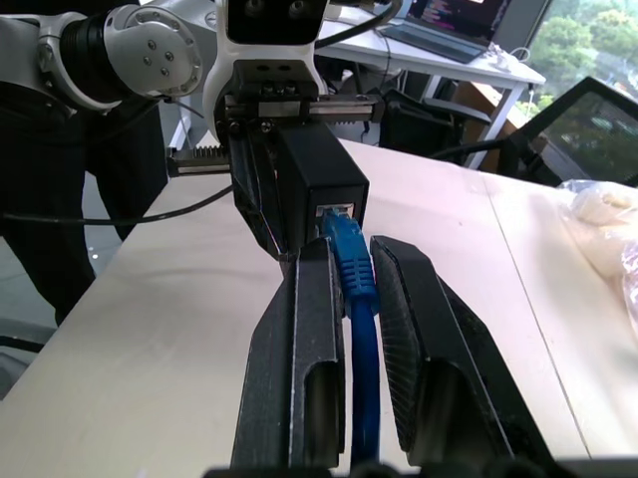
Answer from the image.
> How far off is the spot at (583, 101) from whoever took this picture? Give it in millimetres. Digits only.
1006
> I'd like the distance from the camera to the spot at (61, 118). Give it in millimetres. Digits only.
264
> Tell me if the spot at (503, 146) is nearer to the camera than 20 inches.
no
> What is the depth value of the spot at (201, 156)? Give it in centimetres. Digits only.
18
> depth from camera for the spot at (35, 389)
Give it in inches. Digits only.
10
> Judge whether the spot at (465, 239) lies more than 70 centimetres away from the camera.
no
